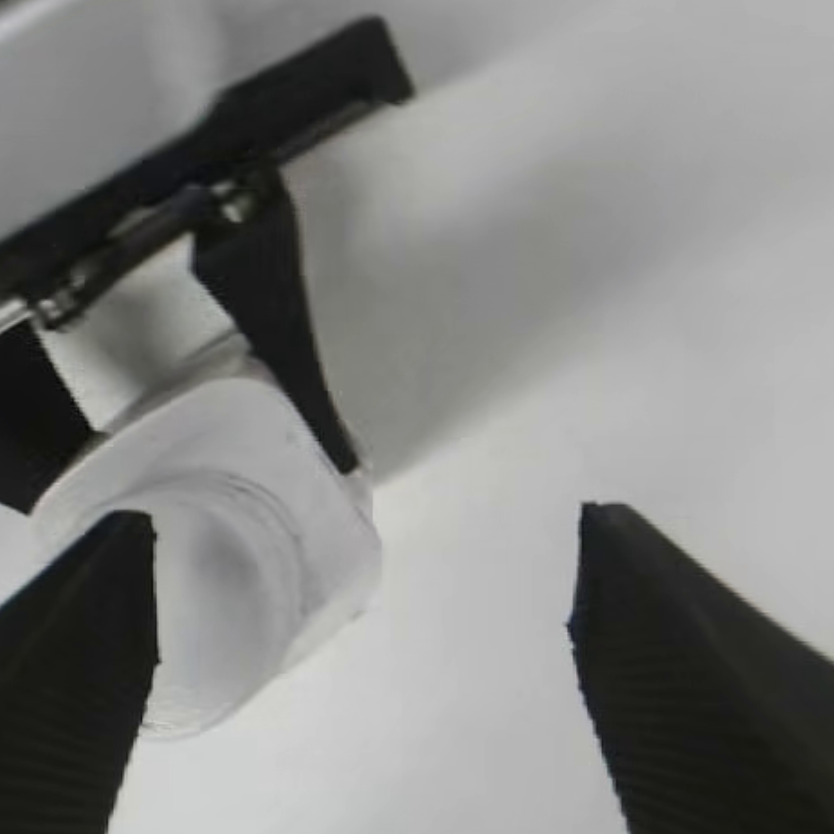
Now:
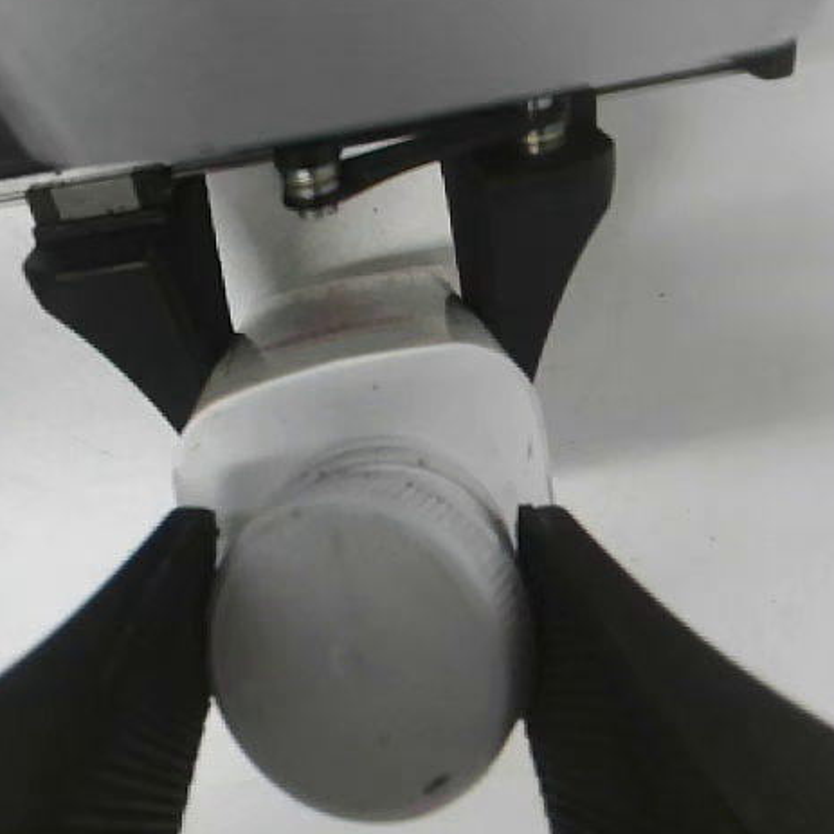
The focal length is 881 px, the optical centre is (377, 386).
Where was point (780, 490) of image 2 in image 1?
[620, 395]
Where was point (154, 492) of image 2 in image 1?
hidden
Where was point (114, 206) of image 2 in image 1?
out of view
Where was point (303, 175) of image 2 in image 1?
[47, 303]
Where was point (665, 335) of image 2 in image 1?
[471, 307]
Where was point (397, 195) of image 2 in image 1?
hidden
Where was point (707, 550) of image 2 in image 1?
[584, 468]
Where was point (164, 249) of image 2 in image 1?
out of view
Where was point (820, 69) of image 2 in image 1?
[495, 56]
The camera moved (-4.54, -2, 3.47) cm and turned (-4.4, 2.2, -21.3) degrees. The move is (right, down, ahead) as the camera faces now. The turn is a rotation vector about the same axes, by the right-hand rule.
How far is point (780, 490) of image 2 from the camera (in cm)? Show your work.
Match in image 1: (620, 395)
Lens distortion: small
Corrected for the turn = (620, 395) rotated by (4.4, -2.2, 21.3) degrees = (577, 410)
Disparity in x = 577 - 780 = -203 px
Pixels from centre = 577 - 377 = 200 px
Depth = (focal length * move right - pixels from centre * move ahead) / disparity = (881 * (-4.54) - 200 * 3.47) / (-203) = (-3999.74 - 694) / (-203) = -4693.74 / (-203) = 23.1 cm
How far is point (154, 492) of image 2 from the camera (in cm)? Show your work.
Match in image 1: hidden, so can't triangulate
Estimated depth: about 23.7 cm
